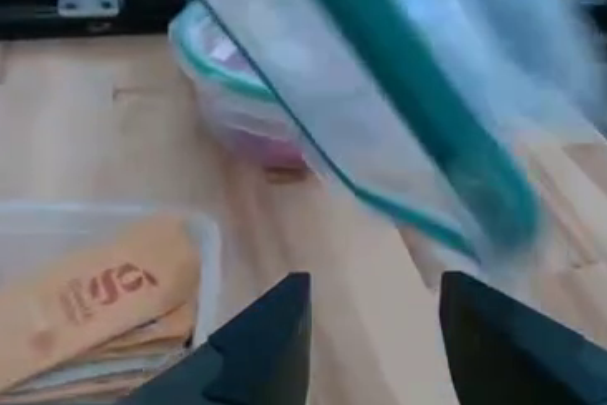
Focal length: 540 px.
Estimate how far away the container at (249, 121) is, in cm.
36.0
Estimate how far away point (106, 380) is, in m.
0.263
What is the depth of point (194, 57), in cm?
33.2
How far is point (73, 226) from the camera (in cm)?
29.1
